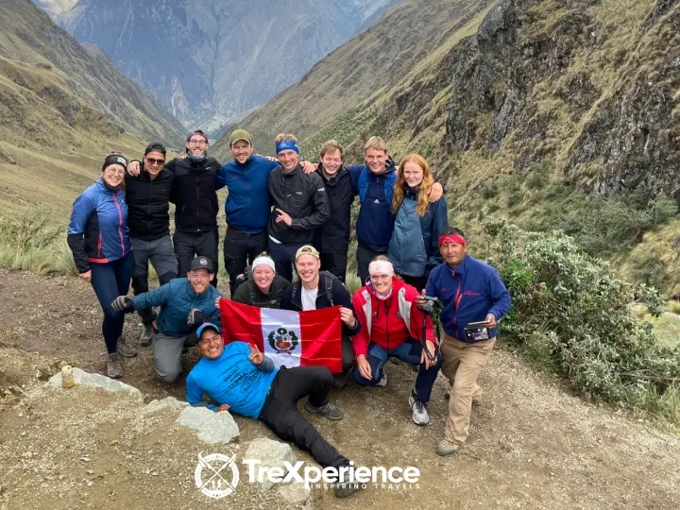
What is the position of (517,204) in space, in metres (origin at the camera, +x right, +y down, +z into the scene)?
(8.84, -2.54, 25.96)

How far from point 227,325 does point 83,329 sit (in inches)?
122

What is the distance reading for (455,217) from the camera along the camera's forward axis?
29.1 meters

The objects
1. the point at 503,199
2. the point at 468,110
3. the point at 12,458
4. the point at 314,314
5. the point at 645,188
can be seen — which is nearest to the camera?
the point at 12,458

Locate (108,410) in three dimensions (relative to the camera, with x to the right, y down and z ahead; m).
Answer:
(-2.14, 1.43, 4.52)

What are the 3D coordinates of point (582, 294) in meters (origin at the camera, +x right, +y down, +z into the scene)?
(3.60, 0.59, 7.79)

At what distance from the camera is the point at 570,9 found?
3082 cm

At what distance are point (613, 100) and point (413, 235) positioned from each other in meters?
21.6

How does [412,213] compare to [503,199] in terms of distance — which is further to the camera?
[503,199]

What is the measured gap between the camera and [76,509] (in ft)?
11.1

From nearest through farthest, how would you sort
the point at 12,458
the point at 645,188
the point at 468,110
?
the point at 12,458 < the point at 645,188 < the point at 468,110

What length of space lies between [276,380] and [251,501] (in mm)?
1624

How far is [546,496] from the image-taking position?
4.80m

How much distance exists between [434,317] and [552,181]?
71.7ft

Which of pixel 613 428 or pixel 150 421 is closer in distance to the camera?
pixel 150 421

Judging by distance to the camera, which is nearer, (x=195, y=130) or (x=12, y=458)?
(x=12, y=458)

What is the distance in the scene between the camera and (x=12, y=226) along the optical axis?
13.4 meters

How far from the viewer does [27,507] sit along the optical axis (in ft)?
10.9

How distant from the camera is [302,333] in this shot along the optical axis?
5831 mm

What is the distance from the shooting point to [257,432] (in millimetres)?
4906

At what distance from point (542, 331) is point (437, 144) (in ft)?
112

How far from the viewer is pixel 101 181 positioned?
5892 mm

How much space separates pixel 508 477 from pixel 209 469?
114 inches
